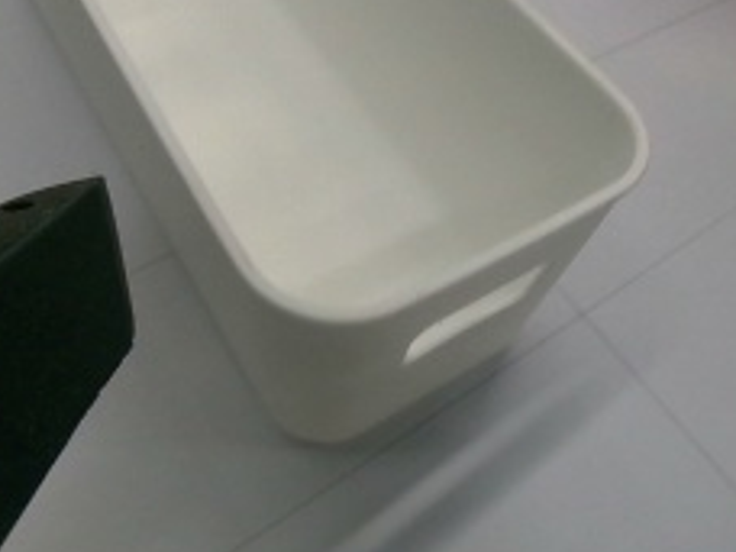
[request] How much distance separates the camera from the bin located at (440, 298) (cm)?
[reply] ~13.3 cm
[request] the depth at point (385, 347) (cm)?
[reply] ~14.2 cm
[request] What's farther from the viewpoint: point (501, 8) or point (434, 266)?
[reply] point (434, 266)
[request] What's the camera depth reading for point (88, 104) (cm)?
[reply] ~26.7 cm
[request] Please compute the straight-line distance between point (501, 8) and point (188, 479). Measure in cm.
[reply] ~15.4 cm
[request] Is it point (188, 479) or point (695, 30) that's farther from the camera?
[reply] point (695, 30)
